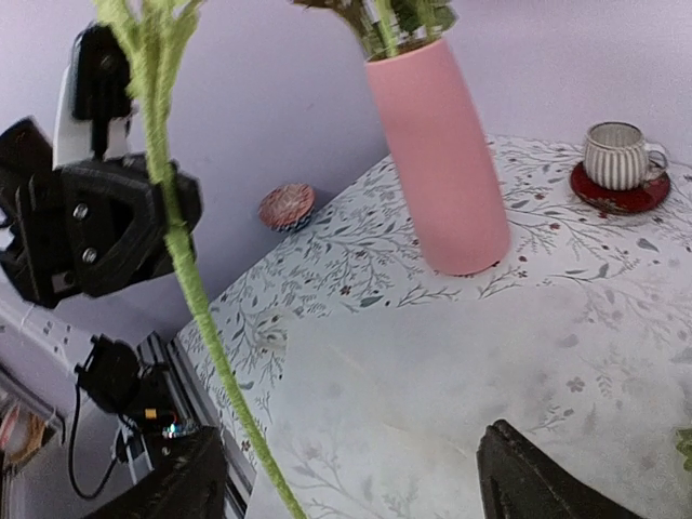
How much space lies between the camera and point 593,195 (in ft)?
1.421

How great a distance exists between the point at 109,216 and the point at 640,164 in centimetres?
55.0

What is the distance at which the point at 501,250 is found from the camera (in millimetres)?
430

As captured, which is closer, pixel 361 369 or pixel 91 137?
pixel 91 137

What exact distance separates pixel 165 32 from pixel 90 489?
0.627m

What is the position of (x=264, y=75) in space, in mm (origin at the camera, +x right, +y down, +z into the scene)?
(-163, -357, 649)

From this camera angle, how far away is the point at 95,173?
0.421 ft

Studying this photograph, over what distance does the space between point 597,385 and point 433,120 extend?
0.968 ft

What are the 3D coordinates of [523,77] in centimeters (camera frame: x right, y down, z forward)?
(31.0, -31.7, 54.3)

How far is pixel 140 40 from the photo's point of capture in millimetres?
106

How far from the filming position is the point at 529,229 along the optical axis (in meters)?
0.458

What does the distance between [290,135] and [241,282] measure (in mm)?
314

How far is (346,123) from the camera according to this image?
2.610ft

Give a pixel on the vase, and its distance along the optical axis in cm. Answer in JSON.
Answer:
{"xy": [438, 162], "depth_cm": 35.2}

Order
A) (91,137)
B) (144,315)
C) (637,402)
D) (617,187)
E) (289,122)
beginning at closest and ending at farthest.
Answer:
(91,137), (637,402), (617,187), (144,315), (289,122)

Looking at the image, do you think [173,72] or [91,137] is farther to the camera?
[91,137]

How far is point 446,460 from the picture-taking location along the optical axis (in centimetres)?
28.8

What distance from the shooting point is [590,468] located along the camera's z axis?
0.222 metres
